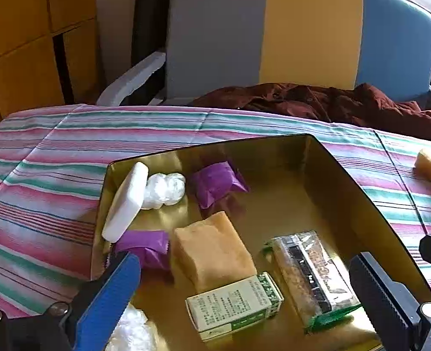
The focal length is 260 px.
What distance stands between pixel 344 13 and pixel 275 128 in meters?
0.706

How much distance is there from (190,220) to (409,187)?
33.9 cm

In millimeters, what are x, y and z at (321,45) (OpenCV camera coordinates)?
(382, -483, 832)

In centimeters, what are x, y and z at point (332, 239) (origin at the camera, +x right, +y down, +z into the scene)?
(13.2, 7.3, 27.1)

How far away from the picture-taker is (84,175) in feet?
1.231

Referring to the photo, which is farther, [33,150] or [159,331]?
[33,150]

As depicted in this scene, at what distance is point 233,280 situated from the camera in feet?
0.694

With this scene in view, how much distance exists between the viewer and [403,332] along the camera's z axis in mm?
55

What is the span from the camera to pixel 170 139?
0.440 meters

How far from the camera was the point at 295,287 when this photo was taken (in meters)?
0.207

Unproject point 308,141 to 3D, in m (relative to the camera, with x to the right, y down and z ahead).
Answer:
(0.127, -0.047, 0.344)

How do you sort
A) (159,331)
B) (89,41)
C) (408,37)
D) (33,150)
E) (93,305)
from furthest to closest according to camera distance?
(89,41), (408,37), (33,150), (159,331), (93,305)

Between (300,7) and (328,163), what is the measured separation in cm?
78.9

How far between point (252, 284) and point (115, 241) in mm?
140

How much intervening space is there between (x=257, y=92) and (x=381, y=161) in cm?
40.8

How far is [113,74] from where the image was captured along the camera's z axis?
134.9 centimetres

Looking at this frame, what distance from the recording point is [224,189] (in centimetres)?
31.0

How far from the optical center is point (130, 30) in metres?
1.185

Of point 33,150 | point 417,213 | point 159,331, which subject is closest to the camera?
point 159,331

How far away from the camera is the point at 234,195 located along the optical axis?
33.1 centimetres

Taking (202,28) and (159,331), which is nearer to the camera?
(159,331)

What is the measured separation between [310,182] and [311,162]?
0.088 ft

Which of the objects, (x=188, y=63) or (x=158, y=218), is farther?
(x=188, y=63)
